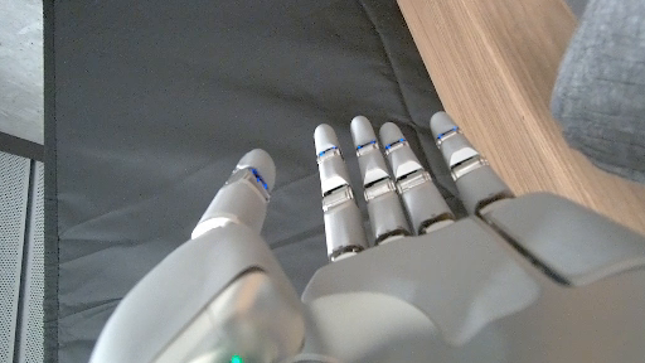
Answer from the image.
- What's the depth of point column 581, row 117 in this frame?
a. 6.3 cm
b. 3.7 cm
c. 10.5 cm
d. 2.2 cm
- c
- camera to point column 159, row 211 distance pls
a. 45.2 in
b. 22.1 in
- b
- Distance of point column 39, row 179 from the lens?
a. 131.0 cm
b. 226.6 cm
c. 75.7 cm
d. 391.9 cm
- a
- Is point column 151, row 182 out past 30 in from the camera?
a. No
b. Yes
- a
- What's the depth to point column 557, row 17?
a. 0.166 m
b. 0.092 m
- a
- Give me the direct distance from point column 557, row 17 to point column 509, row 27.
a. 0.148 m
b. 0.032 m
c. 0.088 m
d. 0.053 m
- d
